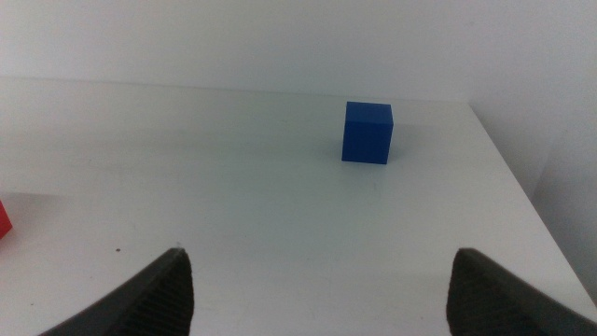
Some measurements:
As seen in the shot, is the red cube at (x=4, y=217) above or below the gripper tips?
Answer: In the shot, the red cube at (x=4, y=217) is above the gripper tips.
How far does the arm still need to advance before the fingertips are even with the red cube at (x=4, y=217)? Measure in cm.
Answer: 21.4 centimeters forward.
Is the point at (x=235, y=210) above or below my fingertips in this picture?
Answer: In the picture, the point at (x=235, y=210) is above the fingertips.
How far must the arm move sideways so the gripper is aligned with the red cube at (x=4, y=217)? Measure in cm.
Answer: Something like 25.2 centimeters to the left.
